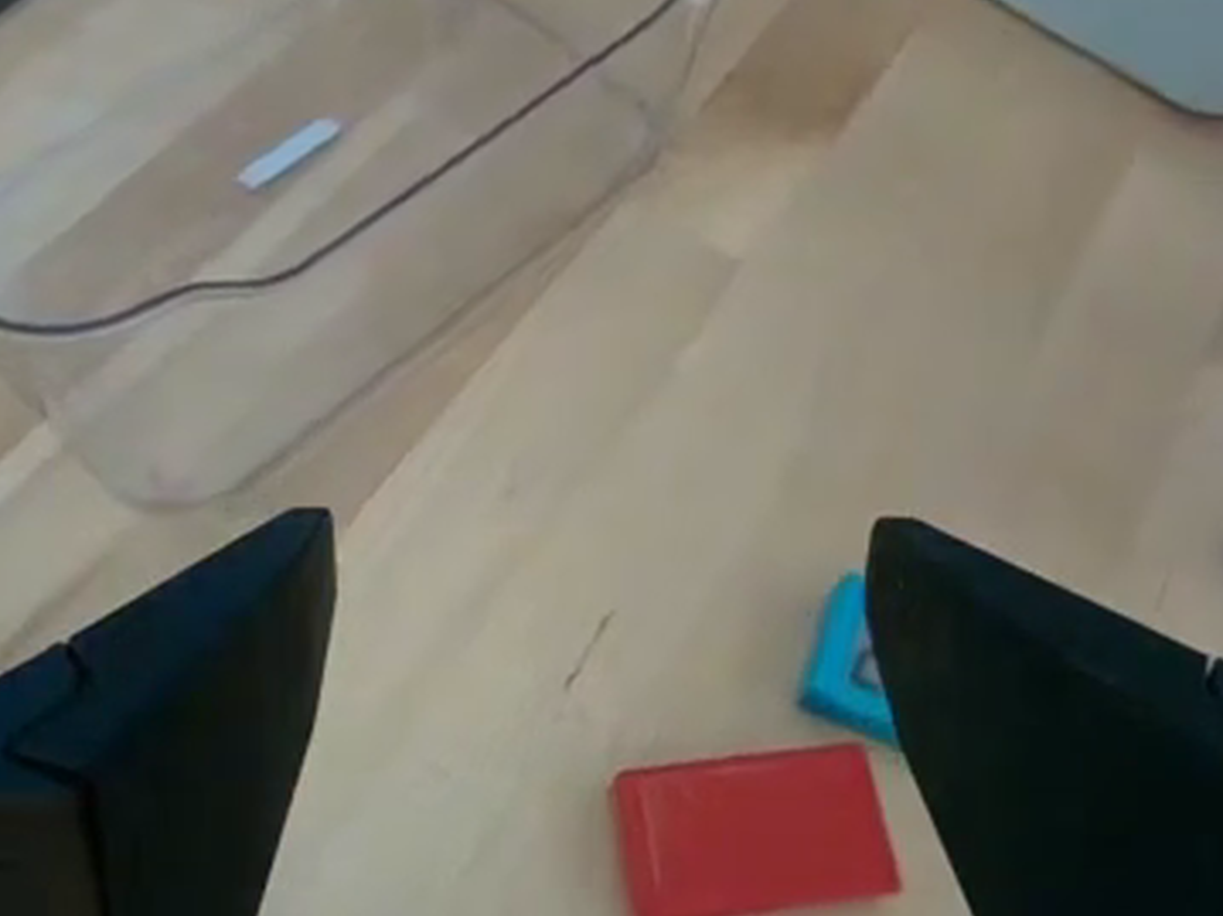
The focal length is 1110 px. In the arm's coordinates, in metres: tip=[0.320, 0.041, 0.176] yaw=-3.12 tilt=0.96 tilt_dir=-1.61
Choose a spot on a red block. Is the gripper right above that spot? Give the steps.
Red block: at (751, 832)
Spot straight below the gripper: (474, 897)
Gap right in the image ≈ 0.063 m
Gap up in the image ≈ 0.012 m
Image right, in the arm's axes = (cos(yaw), sin(yaw)) = (cos(-3.12), sin(-3.12)) = (-1.000, -0.022)
Image up, in the arm's axes = (-sin(yaw), cos(yaw)) = (0.022, -1.000)
Move = gap right × image right + gap up × image up = 0.063 × (-1.000, -0.022) + 0.012 × (0.022, -1.000) = (-0.063, -0.013) m
Goal = tip + move = (0.320, 0.041) + (-0.063, -0.013) = (0.257, 0.028) m
Distance to move = √((-0.063)² + (-0.013)²) = 0.064 m
Lined up (within 0.02 m)? 0.064 ≥ 0.02, so no
